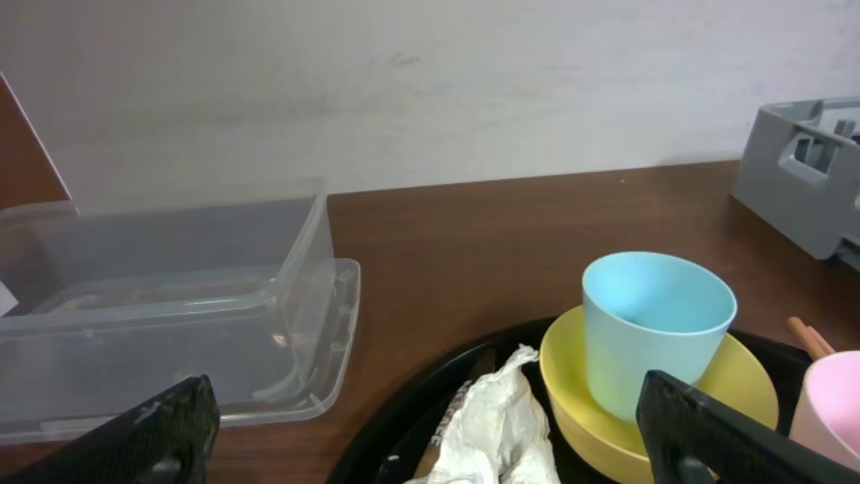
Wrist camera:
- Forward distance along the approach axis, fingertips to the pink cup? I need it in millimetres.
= 87
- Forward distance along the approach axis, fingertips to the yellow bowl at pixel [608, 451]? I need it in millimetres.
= 76
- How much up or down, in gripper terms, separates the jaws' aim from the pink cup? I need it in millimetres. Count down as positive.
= 89
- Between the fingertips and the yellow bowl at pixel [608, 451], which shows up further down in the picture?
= the yellow bowl at pixel [608, 451]
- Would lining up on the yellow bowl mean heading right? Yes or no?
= yes
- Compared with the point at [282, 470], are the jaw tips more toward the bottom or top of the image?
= top
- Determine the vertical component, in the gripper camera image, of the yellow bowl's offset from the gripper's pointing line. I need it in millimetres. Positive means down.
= 114
